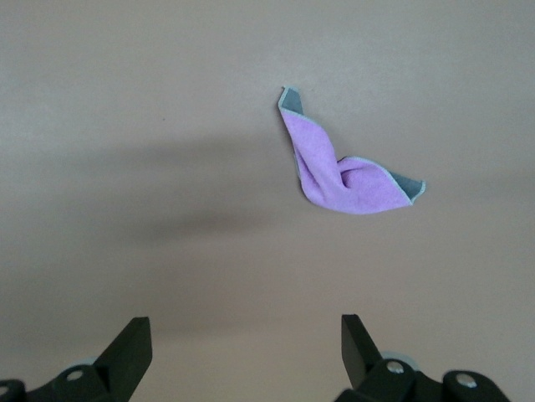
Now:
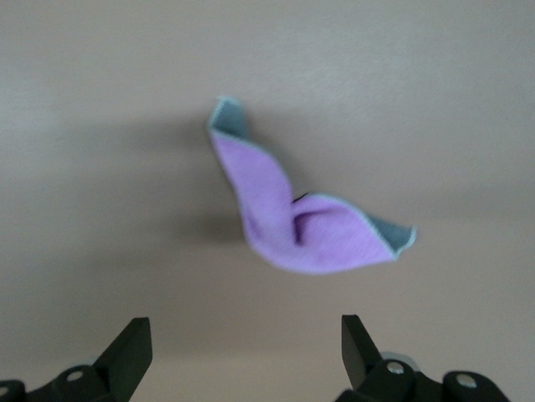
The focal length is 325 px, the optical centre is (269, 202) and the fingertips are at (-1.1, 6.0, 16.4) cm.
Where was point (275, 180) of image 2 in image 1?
[327, 143]
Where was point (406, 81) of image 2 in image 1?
[415, 73]
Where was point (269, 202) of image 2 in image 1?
[324, 158]
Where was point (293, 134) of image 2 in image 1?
[337, 112]
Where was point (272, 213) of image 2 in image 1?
[327, 166]
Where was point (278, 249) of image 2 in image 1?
[331, 191]
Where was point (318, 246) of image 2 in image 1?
[357, 192]
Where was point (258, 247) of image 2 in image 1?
[314, 194]
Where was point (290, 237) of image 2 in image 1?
[340, 182]
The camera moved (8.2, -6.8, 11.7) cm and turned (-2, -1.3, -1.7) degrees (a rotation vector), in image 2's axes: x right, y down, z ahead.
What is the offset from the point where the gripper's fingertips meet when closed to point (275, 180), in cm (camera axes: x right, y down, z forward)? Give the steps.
In image 1: (327, 143)
Lens distortion: small
Corrected for the turn = (327, 143) rotated by (2, 1.3, 1.7) degrees = (337, 133)
Parallax in x = 337 - 275 = 62 px
Pixels from centre = 337 - 269 = 68 px
Depth = (focal length * move right - pixels from centre * move ahead) / parallax = (325 * 8.2 - 68 * 11.7) / 62 = (2665 - 795.6) / 62 = 1869.4 / 62 = 30.2 cm
Right of the camera = (x - centre x) * depth / focal length = (275 - 269) * 30.2 / 325 = 0.6 cm
Down from the camera = (y - centre y) * depth / focal length = (180 - 202) * 30.2 / 325 = -2.0 cm
From the fingertips = (right, down, depth) - fingertips = (0.6, -2.0, 30.2) - (-1.1, 6.0, 16.4) = (1.7, -8.0, 13.8) cm
If I closed now, would that point be between the fingertips? no
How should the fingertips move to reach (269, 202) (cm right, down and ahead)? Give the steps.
In image 1: (324, 158)
Lens distortion: small
Corrected for the turn = (324, 158) rotated by (2, 1.3, 1.7) degrees = (333, 148)
Parallax in x = 333 - 269 = 64 px
Pixels from centre = 333 - 269 = 64 px
Depth = (focal length * move right - pixels from centre * move ahead) / parallax = (325 * 8.2 - 64 * 11.7) / 64 = (2665 - 748.8) / 64 = 1916.2 / 64 = 29.9 cm
Right of the camera = (x - centre x) * depth / focal length = (269 - 269) * 29.9 / 325 = 0.0 cm
Down from the camera = (y - centre y) * depth / focal length = (202 - 202) * 29.9 / 325 = 0.0 cm
From the fingertips = (right, down, depth) - fingertips = (0.0, 0.0, 29.9) - (-1.1, 6.0, 16.4) = (1.1, -6.0, 13.5) cm
If I closed now, would that point be between the fingertips? no
